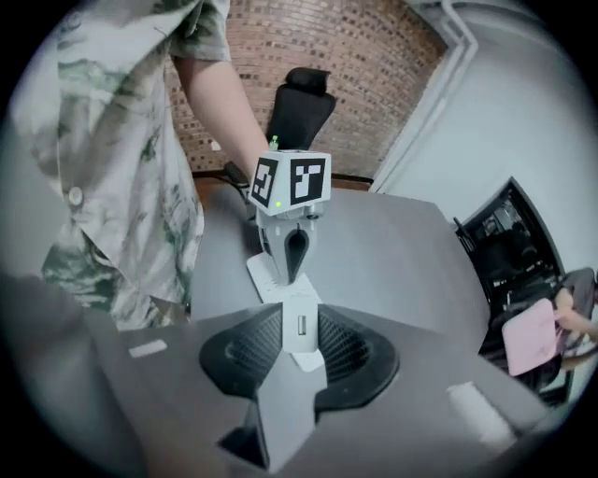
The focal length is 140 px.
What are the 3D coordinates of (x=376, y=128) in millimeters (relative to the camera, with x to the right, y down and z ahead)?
(837, -1207, 1228)

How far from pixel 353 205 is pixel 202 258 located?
41.8cm

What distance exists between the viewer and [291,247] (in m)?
0.236

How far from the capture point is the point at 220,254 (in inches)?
9.86

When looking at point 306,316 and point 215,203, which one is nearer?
point 306,316

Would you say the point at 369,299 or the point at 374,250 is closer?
the point at 369,299

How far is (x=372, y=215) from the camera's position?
1.352 ft

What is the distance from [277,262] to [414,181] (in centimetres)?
174.2

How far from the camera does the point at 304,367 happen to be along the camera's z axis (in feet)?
0.570

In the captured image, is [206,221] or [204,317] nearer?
[204,317]

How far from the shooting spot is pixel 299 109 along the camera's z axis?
0.717 meters

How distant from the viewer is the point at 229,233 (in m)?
0.278

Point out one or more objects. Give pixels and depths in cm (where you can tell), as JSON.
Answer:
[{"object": "black office chair", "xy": [301, 98]}, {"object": "white plastic power strip", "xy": [270, 279], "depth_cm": 22.8}, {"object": "red brick wall", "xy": [355, 48]}, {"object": "grey table", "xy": [392, 252], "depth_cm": 34.5}, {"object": "small white block-shaped charger", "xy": [301, 330], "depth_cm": 9.2}]

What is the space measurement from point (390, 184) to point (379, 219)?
1.439 m

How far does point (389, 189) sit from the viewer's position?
1539 millimetres

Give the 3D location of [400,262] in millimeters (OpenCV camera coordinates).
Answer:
(268, 70, 330)

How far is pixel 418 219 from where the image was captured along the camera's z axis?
476 mm

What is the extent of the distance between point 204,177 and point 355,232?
1663 mm
